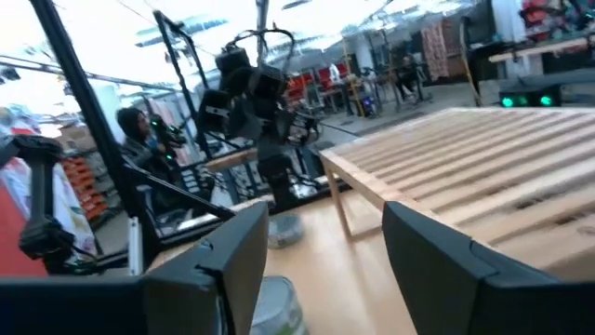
Q1. Camera distance of point 328,83?
[A] 7.24 metres [B] 4.77 metres [C] 2.07 metres [D] 3.15 metres
A1. B

Q2. I want to know how far point 129,285 is from point 112,19.
[A] 2.88 metres [B] 8.25 metres [C] 13.97 metres [D] 4.88 metres
A2. D

Q3. how far apart point 328,83 and point 376,242
[A] 1.88 metres [B] 4.54 metres [C] 2.92 metres [D] 1.21 metres
A3. B

Q4. which of point 376,242 and point 78,168 does the camera see from farther away
[A] point 376,242 [B] point 78,168
A4. B

Q5. Out of point 190,21 and point 212,245, which is closer in?
[A] point 190,21 [B] point 212,245
A5. B

Q6. How far is point 190,21 away from point 78,168?
[A] 11.26 metres [B] 2.37 metres [C] 5.16 metres
A6. B

Q7. Guess how far point 112,19 is from the lens.
[A] 1.85 metres [B] 3.87 metres
A7. B

Q8. Compute the depth of point 129,285 in camera coordinates.
[A] 0.06 metres [B] 0.04 metres
A8. B

